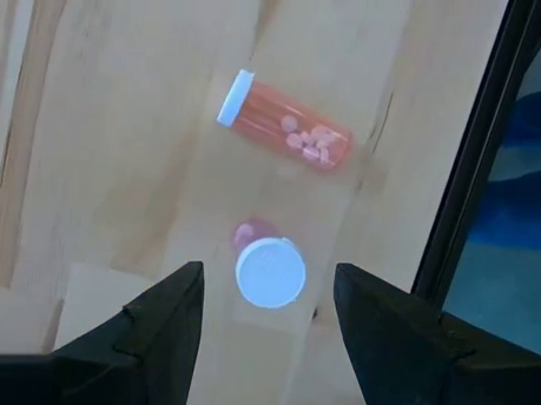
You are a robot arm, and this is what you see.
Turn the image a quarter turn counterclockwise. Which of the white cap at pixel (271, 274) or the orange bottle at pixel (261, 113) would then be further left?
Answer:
the orange bottle
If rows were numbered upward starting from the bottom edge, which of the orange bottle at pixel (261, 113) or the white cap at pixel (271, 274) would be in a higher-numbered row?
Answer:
the orange bottle
